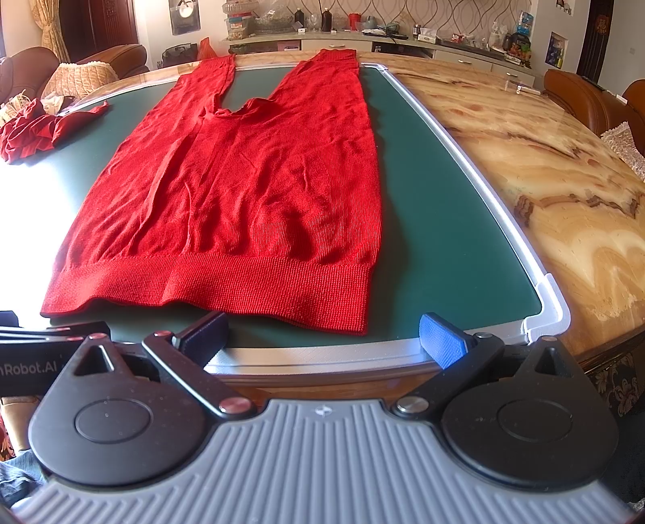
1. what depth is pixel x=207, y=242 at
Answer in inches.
7
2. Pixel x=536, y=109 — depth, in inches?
19
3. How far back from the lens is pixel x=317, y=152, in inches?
10
